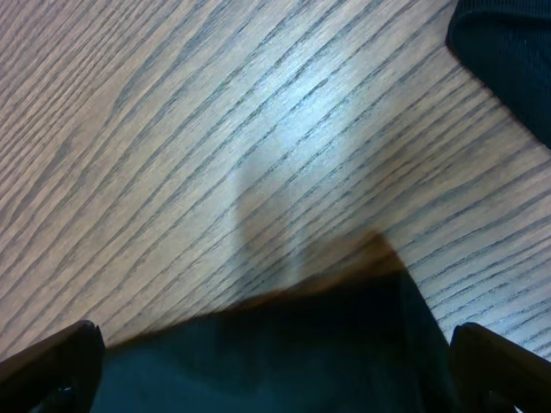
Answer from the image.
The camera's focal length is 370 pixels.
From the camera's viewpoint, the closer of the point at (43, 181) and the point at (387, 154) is the point at (387, 154).
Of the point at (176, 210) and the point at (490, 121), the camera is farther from the point at (176, 210).
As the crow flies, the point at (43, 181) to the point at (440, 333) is 20.6 centimetres.
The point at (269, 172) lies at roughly 16.6 centimetres from the camera.
